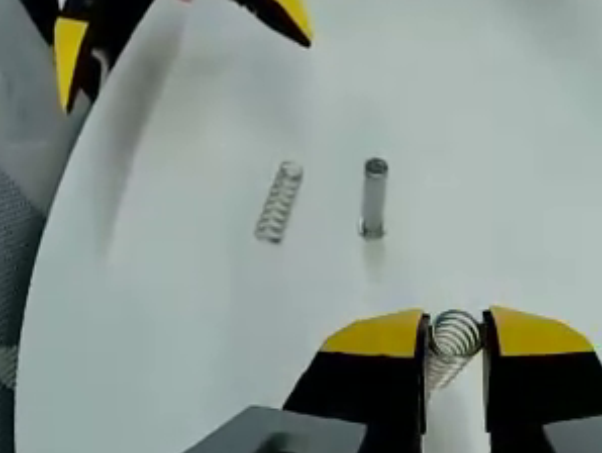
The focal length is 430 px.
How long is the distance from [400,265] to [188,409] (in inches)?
5.62

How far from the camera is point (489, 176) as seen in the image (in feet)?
0.866

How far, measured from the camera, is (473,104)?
0.302 m

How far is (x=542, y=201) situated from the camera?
0.249 meters

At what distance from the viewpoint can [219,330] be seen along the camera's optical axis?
0.226m

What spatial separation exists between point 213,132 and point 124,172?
0.240 ft

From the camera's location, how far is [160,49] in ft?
1.203

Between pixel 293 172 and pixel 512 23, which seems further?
pixel 512 23

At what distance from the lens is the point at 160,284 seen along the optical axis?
0.796ft

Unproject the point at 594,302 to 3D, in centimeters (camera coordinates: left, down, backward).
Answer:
(-16.5, 5.4, -20.6)

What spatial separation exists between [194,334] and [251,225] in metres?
0.075

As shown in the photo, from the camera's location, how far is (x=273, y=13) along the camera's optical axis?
243mm

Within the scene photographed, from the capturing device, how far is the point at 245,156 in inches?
11.38

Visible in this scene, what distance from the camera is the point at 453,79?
320 mm

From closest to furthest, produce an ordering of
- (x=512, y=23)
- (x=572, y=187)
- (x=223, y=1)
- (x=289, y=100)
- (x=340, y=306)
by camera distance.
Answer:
(x=340, y=306) → (x=572, y=187) → (x=289, y=100) → (x=512, y=23) → (x=223, y=1)

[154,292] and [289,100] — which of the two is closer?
[154,292]

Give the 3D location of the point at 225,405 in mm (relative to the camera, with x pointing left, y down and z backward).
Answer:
(44, 91, -204)

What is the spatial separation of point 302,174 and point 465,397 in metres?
0.163

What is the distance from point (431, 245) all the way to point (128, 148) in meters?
0.224

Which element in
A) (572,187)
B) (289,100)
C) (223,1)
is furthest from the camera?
(223,1)

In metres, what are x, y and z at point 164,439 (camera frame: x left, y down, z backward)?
(0.078, 0.111, -0.195)

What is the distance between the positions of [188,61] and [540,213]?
1.012 ft

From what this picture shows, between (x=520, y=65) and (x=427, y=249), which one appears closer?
(x=427, y=249)
